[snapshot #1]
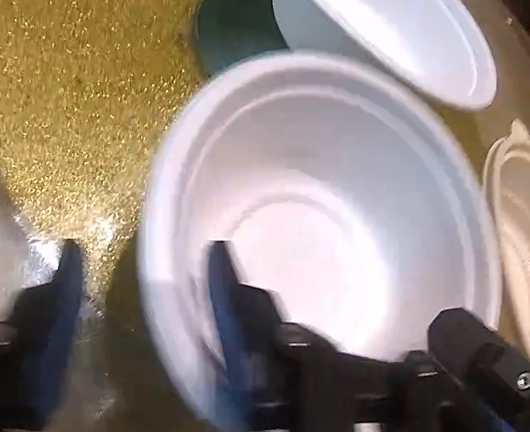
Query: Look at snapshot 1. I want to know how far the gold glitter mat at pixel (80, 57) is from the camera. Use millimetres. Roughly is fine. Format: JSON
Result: {"estimate_mm": 163}
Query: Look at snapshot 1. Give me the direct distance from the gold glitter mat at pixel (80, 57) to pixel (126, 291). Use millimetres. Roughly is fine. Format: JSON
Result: {"estimate_mm": 101}
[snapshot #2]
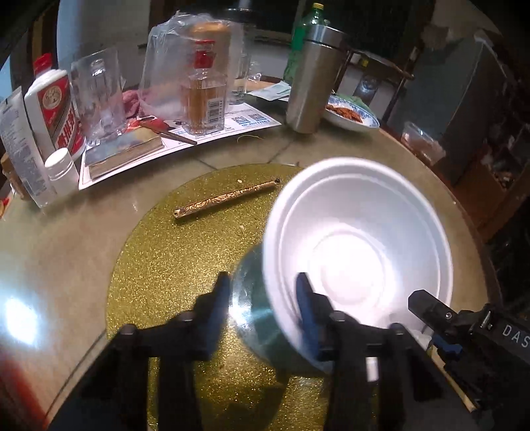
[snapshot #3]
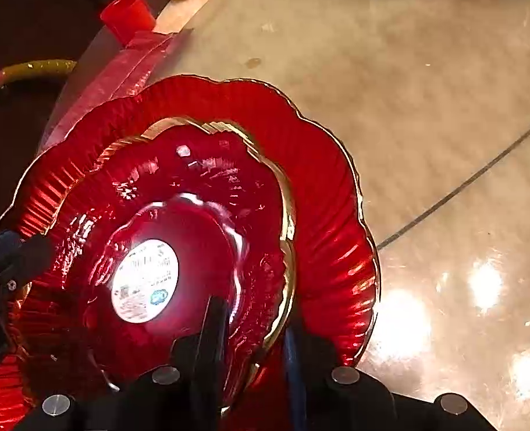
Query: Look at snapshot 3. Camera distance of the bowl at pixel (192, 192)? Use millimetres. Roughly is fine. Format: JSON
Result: {"estimate_mm": 174}
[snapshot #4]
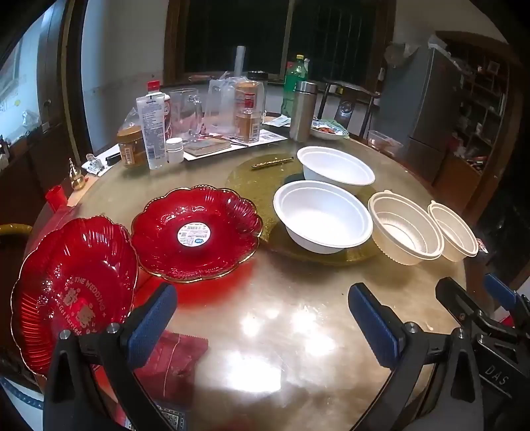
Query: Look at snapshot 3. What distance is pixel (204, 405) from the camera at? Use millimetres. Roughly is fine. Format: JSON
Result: {"estimate_mm": 72}
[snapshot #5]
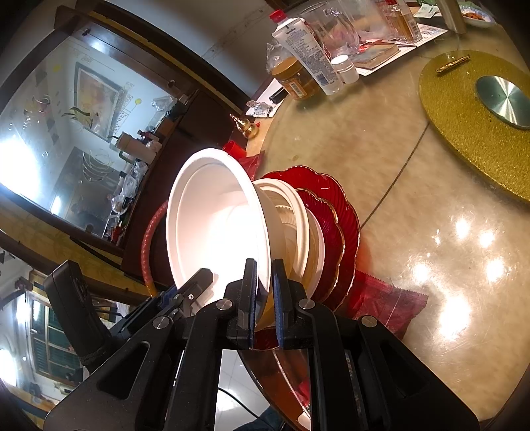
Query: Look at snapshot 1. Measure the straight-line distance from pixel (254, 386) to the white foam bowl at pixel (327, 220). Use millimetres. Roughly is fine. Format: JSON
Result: {"estimate_mm": 100}
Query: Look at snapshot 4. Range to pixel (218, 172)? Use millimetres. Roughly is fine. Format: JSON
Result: {"estimate_mm": 420}
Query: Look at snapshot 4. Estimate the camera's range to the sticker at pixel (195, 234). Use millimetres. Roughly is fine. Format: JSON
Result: {"estimate_mm": 246}
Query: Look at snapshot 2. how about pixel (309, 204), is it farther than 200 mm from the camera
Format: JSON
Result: {"estimate": false}
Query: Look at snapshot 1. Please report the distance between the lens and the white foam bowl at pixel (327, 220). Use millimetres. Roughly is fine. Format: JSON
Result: {"estimate_mm": 171}
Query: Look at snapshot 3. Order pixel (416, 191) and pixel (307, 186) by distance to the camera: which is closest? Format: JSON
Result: {"estimate": "pixel (307, 186)"}
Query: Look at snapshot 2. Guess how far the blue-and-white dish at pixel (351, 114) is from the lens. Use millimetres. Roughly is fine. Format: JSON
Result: {"estimate_mm": 378}
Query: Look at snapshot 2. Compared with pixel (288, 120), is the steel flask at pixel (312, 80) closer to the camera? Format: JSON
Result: {"estimate": true}
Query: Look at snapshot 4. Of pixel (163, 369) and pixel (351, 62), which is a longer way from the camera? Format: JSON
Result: {"estimate": "pixel (351, 62)"}
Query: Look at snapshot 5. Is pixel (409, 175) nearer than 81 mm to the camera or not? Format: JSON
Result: {"estimate": false}
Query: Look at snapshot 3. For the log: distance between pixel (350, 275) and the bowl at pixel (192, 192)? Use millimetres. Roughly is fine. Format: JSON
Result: {"estimate_mm": 95}
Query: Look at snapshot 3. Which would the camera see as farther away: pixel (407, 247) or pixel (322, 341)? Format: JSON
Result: {"estimate": "pixel (407, 247)"}
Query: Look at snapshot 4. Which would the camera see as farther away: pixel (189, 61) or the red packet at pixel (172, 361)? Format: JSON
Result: {"estimate": "pixel (189, 61)"}
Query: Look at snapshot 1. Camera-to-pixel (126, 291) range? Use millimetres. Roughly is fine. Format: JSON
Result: {"estimate_mm": 140}
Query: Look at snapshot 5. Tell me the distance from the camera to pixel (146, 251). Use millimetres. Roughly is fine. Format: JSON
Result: {"estimate_mm": 877}
